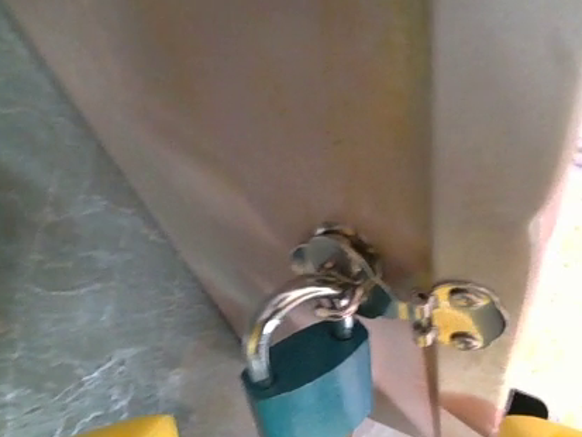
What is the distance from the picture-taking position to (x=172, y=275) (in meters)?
0.145

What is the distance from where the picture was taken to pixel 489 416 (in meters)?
0.128

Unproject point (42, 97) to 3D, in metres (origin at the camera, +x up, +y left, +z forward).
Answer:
(0.021, 0.043, 0.100)

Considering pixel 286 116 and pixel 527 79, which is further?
pixel 286 116

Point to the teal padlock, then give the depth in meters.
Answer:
(306, 392), 0.102 meters

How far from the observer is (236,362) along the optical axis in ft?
0.615

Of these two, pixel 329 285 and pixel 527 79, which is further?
pixel 329 285

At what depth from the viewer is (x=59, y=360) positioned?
120 mm

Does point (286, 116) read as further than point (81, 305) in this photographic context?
No

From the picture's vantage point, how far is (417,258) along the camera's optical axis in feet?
0.291

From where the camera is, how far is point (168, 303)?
5.76 inches

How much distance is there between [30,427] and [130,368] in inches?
1.09

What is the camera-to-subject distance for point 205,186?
10.9 cm

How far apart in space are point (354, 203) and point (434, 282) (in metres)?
0.019

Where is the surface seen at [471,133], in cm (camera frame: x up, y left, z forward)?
(1.0, -2.1, 6.3)

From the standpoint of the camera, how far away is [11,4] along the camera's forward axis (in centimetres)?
9.1

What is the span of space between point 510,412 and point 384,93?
16.7 centimetres

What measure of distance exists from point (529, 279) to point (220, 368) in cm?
12.1
